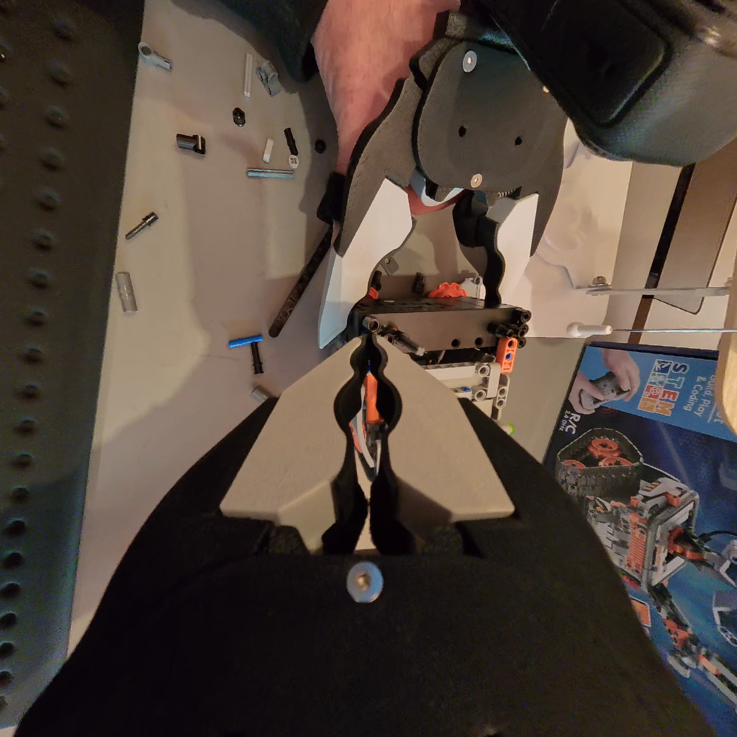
Tell me how far into the scene the surface at (144, 197) sits, measured from the camera. Say it as you would aloud.
one hundred ninety-nine millimetres
Tell me how far into the scene the surface at (101, 78) sits, measured from the camera. Say it as you would aloud.
one hundred seventy-two millimetres
Tell me how far into the scene the surface at (28, 599) sits, measured from the camera. Say it as you would aloud.
one hundred ninety-nine millimetres
